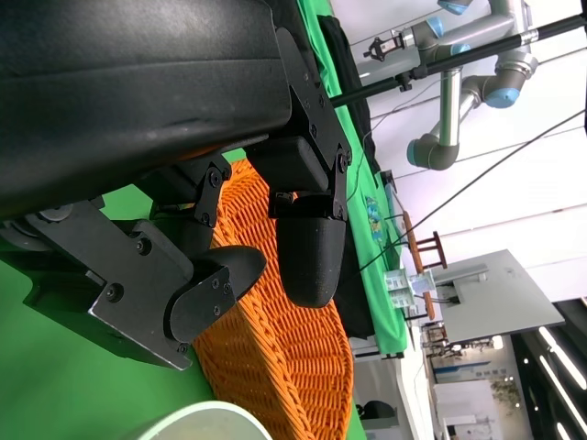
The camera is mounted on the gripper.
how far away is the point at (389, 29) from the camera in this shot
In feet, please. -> 5.7 feet
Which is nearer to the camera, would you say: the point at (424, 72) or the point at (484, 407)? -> the point at (424, 72)
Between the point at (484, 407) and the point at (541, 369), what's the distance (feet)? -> 3.0 feet
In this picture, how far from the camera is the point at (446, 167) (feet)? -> 4.8 feet
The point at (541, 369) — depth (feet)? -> 15.6 feet
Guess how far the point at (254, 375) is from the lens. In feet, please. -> 0.9 feet
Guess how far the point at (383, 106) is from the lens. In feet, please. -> 6.1 feet
